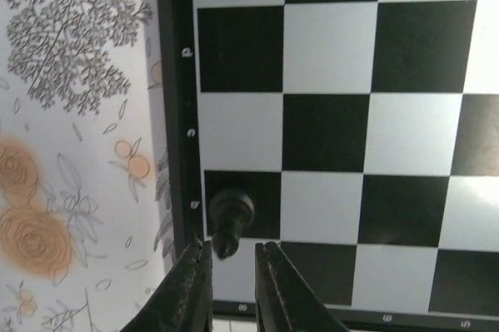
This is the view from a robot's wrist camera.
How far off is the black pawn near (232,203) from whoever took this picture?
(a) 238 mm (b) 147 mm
b

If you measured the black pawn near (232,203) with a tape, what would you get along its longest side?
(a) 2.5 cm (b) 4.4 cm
a

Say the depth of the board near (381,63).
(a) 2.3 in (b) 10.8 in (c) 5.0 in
c

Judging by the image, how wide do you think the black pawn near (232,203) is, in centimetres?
1.6 cm.

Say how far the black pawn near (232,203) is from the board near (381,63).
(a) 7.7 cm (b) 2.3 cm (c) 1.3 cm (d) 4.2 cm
a

